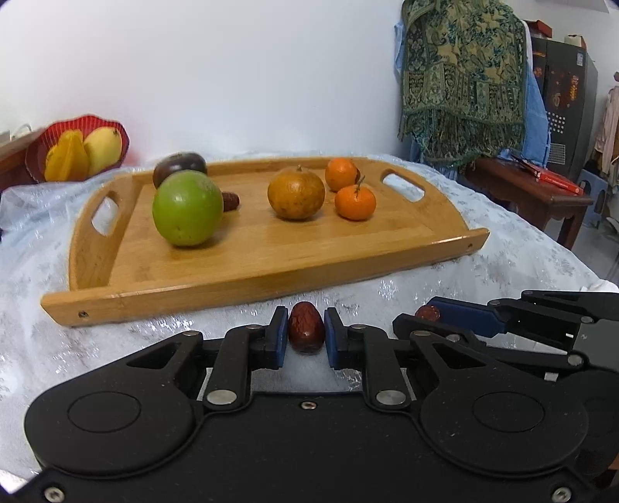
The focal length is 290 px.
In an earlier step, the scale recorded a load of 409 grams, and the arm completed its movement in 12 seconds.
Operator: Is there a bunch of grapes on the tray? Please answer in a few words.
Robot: No, there is not.
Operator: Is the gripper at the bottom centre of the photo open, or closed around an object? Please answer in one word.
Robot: Closed
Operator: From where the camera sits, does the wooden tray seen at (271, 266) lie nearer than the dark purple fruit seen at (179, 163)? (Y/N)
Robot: Y
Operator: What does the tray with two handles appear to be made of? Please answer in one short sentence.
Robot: The tray appears to be made of wood.
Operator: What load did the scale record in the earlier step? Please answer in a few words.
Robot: 409 grams
